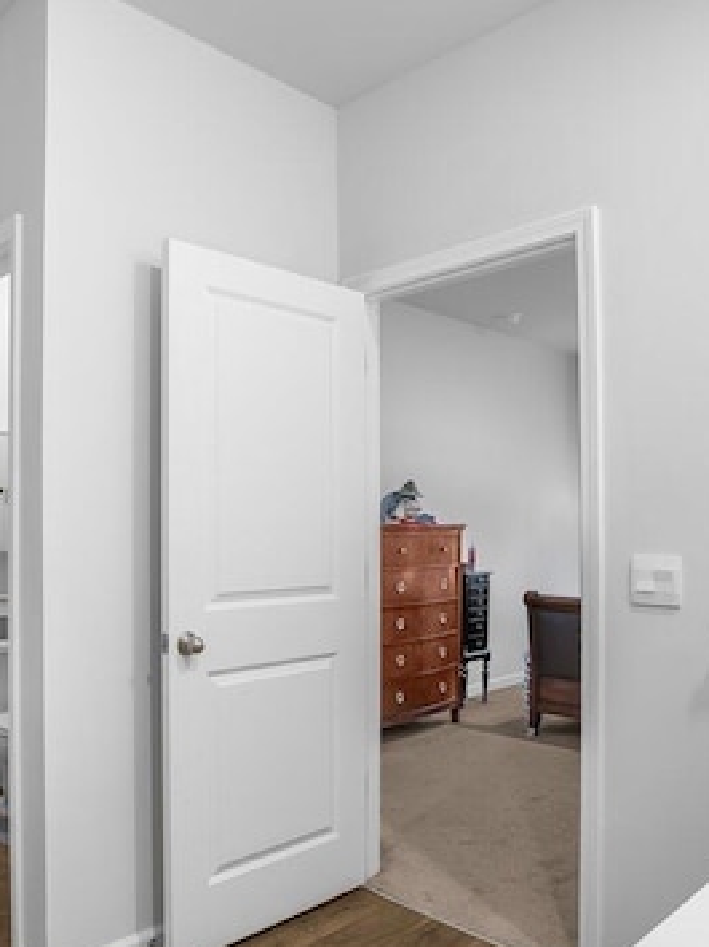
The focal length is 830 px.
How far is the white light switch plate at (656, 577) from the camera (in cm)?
208.8
